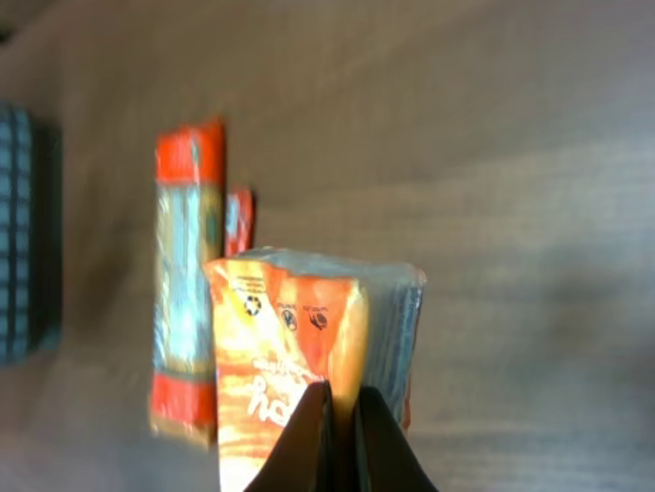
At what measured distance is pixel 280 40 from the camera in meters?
0.425

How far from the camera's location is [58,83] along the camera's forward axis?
0.702 meters

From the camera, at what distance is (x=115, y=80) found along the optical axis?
60.1 cm

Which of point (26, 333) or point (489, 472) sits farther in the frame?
point (26, 333)

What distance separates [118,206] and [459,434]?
1.562 ft

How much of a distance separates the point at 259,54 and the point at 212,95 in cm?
7.2

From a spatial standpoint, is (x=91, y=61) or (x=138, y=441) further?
(x=91, y=61)

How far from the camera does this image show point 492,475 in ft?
0.952

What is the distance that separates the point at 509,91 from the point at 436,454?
0.816 feet

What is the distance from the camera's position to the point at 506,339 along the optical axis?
0.288m

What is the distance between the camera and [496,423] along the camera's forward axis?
0.952 feet

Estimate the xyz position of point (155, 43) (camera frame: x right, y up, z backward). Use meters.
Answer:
(-0.203, 0.240, -0.550)

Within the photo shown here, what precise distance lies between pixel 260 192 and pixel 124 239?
0.774 feet

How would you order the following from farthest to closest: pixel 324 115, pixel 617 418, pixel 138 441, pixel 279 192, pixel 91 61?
pixel 91 61, pixel 138 441, pixel 279 192, pixel 324 115, pixel 617 418

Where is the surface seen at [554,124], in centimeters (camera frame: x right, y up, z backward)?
(14.1, 7.5, -27.6)

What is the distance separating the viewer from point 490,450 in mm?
291

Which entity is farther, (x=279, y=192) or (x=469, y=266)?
(x=279, y=192)

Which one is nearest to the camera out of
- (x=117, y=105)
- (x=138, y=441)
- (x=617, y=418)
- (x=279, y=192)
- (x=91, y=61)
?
(x=617, y=418)

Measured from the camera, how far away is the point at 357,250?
14.23 inches

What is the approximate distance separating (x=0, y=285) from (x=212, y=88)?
381 mm

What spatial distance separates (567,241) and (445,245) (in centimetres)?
7.8

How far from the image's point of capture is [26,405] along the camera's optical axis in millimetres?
716

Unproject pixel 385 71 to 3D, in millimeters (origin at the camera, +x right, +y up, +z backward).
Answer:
(46, 135, -353)
